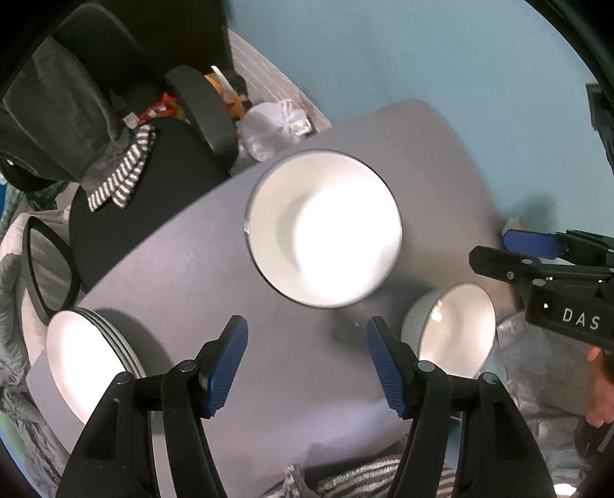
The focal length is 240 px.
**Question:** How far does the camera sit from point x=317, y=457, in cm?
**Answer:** roughly 20cm

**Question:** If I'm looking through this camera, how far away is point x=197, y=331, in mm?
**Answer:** roughly 201mm

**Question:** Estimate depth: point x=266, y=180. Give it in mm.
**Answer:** roughly 147mm

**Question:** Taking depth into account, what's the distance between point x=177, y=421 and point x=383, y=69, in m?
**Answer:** roughly 0.44m

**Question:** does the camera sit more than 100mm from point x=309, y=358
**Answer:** yep

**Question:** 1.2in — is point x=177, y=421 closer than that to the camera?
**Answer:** nope

